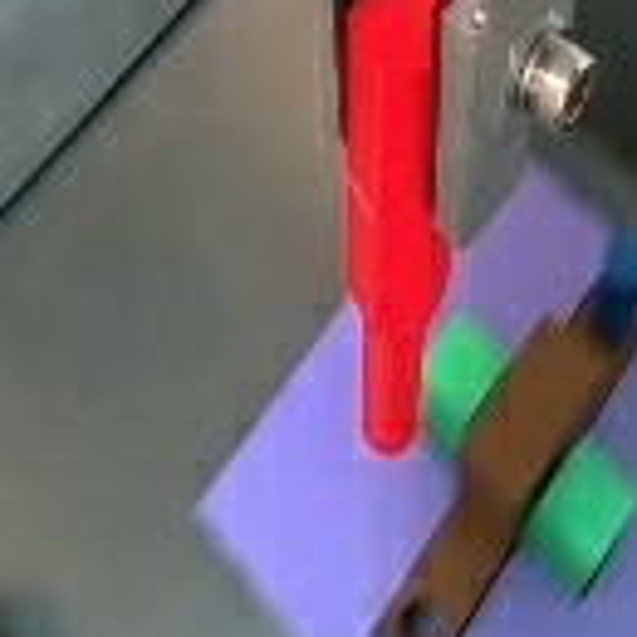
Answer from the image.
### How far does the green blocks at (x=458, y=374) lie from the point of view of this shot?
a) 0.502 m
b) 0.340 m
c) 0.740 m
d) 1.092 m
b

### In this photo, does the surface at (x=605, y=516) lie less than 0.2 m from the point the shot was taken from?
a) Yes
b) No
b

### How far is the surface at (x=369, y=521) located from the green blocks at (x=458, y=374)?
a) 0.149 m
b) 0.043 m
c) 0.080 m
d) 0.279 m
c

### Taking depth into account, what's the distance between the surface at (x=605, y=516) and the surface at (x=502, y=56)?
a) 0.168 m
b) 0.241 m
c) 0.346 m
b

### the depth at the surface at (x=124, y=619)?
a) 0.825 m
b) 0.237 m
c) 1.540 m
d) 0.442 m
d

### What is the distance between the surface at (x=271, y=213) and the surface at (x=124, y=619), measured point to point?
a) 0.060 m
b) 0.207 m
c) 0.111 m
b

